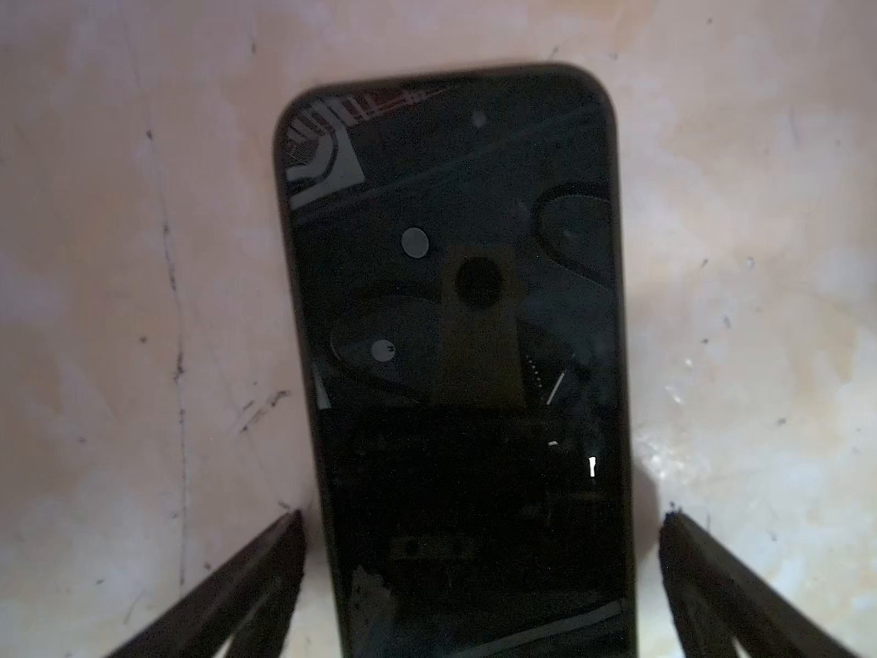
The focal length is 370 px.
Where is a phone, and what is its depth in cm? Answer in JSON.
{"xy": [455, 341], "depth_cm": 9.2}
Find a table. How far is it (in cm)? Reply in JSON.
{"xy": [118, 228], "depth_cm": 9.0}
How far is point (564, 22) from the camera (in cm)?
8.8
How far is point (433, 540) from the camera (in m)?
0.095
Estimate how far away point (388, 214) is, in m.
0.089
